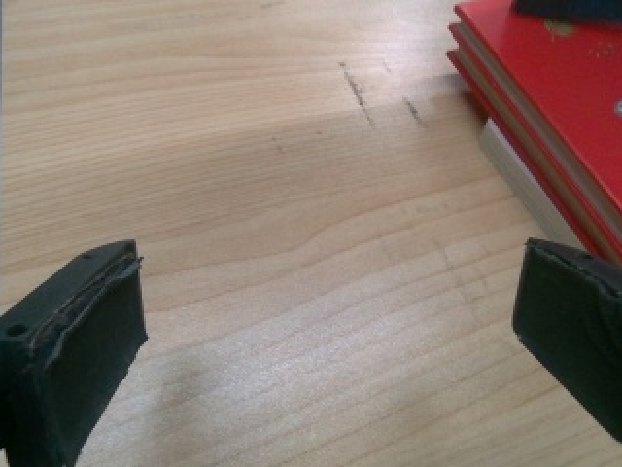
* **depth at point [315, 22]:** 21.6 cm.
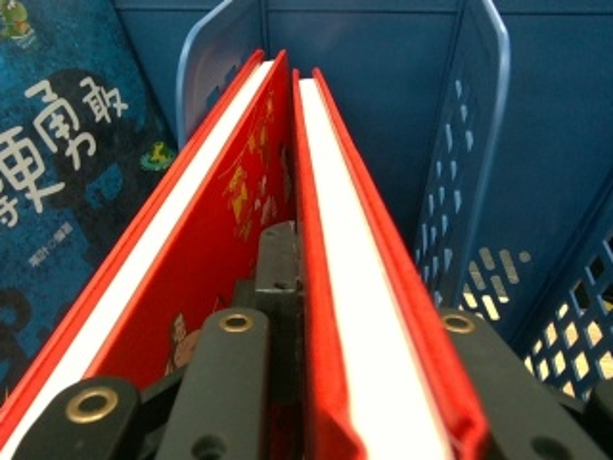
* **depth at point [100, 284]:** 7.1 cm.
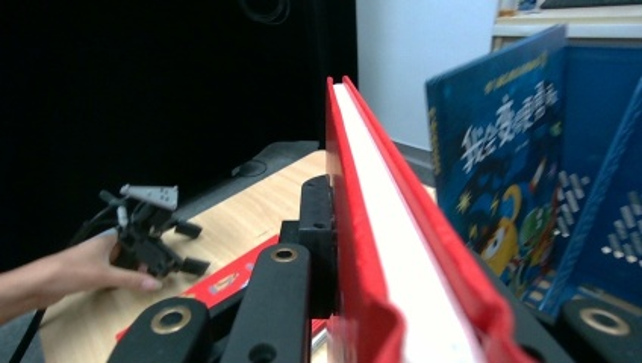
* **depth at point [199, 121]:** 156.1 cm.
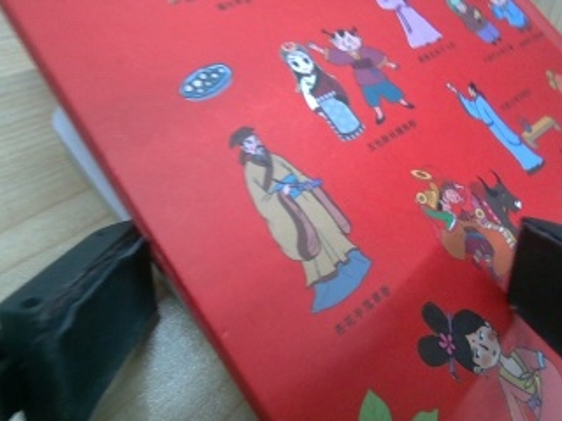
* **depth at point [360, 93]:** 10.3 cm.
